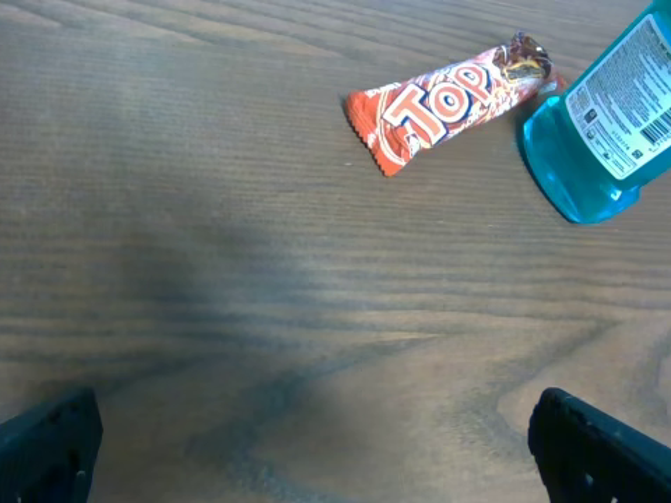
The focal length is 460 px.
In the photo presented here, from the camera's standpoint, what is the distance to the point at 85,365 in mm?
165

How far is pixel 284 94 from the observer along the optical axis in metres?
0.257

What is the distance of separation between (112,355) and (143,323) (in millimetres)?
16

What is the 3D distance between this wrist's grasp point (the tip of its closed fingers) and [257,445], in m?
0.089

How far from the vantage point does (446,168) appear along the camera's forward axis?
26.9 centimetres

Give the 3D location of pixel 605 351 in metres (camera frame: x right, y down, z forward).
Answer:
(0.141, 0.052, 0.243)

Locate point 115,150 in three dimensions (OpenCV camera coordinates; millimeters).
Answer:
(-104, -48, 208)

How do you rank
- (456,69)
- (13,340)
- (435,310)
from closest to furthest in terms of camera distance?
1. (13,340)
2. (435,310)
3. (456,69)

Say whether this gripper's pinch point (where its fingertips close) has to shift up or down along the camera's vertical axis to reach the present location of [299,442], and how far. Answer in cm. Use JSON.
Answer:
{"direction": "down", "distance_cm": 4.1}

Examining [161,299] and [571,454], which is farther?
[161,299]

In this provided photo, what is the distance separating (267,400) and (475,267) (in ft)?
0.423

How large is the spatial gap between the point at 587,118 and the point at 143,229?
0.235 m

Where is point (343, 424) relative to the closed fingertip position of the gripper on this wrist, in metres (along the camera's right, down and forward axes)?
(0.009, 0.036, 0.090)

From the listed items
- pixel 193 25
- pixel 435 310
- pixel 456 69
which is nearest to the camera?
pixel 435 310

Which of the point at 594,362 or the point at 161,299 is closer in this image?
the point at 161,299

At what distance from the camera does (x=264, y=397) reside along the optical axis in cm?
18.0

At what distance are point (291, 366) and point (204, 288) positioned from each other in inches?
1.95

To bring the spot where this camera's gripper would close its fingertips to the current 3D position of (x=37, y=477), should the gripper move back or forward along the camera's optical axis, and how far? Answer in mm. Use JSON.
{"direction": "back", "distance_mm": 17}

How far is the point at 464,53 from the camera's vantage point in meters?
0.327

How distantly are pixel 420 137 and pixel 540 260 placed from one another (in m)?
0.096

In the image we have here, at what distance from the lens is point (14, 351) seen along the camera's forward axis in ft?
0.522

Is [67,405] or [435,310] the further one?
[435,310]

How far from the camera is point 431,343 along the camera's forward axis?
0.214 meters

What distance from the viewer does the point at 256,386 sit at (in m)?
0.181

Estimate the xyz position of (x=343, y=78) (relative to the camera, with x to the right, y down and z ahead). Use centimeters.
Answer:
(0.4, -10.5, 27.7)

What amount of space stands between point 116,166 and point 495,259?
0.647 ft

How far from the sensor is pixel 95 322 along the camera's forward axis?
0.565 feet
